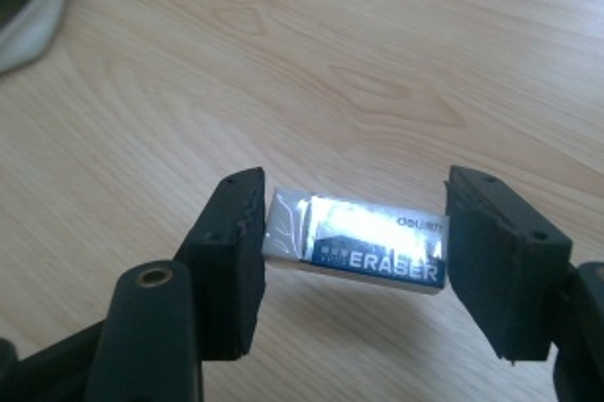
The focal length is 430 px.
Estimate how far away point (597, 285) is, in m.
0.064
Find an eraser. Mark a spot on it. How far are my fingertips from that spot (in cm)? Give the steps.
Where the fingertips would meet: pixel (352, 200), depth ≈ 11.2 cm
Eraser: pixel (355, 244), depth ≈ 8.3 cm
Forward = object depth - fingertip depth = 8.3 - 11.2 = -2.9 cm
Right of the fingertips ≈ -0.2 cm
Down from the fingertips ≈ 0.7 cm
Distance = √(forward² + right² + down²) = √((-2.9)² + (-0.2)² + 0.7²) = 3.0 cm
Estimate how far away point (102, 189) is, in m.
0.166
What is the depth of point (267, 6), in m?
0.207
